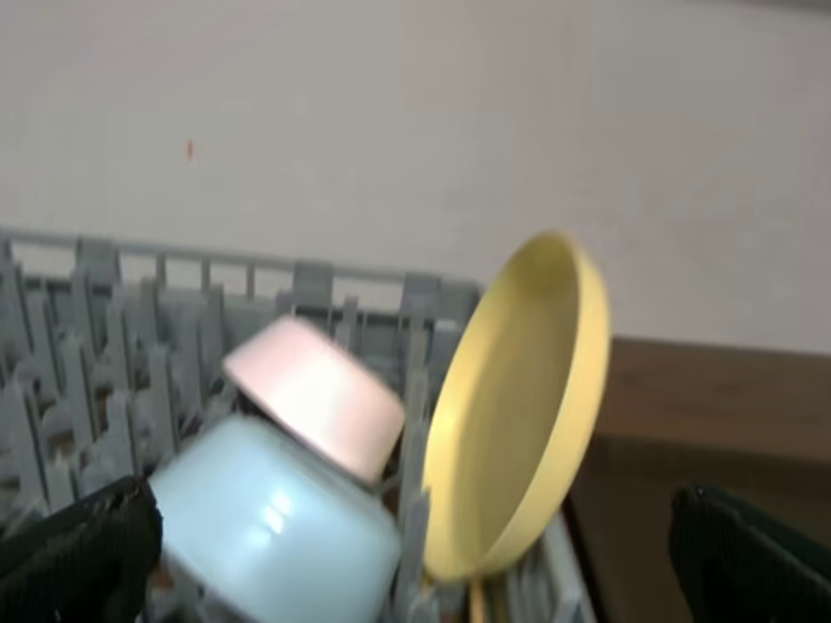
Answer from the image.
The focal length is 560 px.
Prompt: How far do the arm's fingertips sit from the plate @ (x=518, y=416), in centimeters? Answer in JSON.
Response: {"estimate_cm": 23.5}

